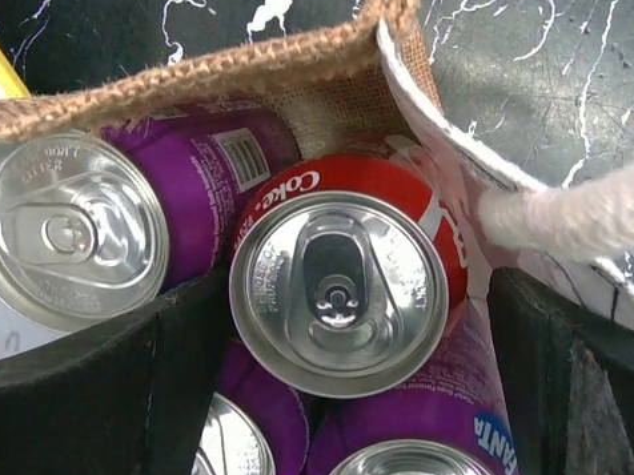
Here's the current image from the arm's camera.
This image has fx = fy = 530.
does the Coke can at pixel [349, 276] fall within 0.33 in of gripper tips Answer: No.
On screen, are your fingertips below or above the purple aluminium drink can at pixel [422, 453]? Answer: Above.
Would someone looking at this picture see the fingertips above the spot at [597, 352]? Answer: Yes.
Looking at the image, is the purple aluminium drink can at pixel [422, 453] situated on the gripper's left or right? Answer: Right.
